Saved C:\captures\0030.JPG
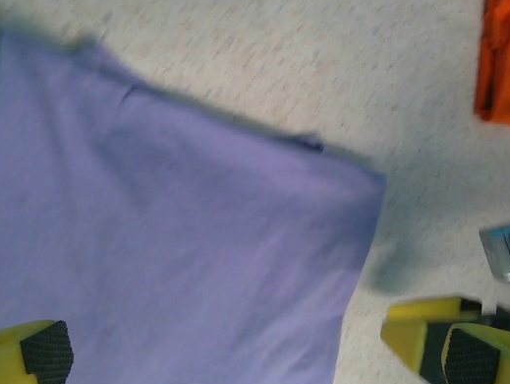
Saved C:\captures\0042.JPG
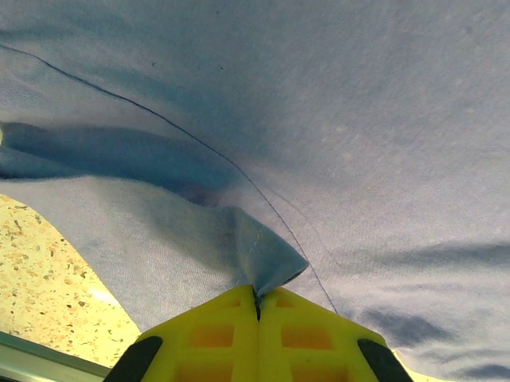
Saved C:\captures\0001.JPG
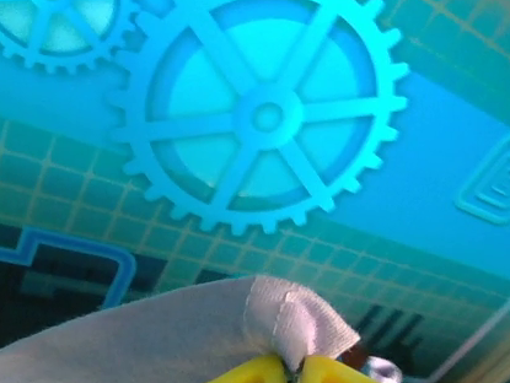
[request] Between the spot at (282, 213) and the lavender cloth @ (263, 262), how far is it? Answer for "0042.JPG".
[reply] 40 mm.
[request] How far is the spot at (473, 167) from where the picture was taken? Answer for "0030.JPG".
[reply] 464 mm.
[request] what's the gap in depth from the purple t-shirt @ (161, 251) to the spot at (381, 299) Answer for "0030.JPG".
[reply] 126 mm.
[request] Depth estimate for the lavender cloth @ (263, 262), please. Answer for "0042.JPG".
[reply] 99 mm.
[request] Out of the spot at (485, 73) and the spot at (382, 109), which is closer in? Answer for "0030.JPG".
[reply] The spot at (382, 109).
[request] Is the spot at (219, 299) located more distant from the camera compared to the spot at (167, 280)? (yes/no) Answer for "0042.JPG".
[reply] No.
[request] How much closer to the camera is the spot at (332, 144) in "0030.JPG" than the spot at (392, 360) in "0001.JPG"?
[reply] 414 mm.
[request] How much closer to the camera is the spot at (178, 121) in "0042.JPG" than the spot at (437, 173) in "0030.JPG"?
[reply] 309 mm.
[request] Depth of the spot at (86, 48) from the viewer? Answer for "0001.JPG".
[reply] 395 mm.
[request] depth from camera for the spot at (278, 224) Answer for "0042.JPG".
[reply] 137 mm.
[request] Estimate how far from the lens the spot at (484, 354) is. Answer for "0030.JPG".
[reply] 78 mm.
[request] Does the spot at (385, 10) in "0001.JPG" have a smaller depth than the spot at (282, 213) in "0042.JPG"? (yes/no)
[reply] No.
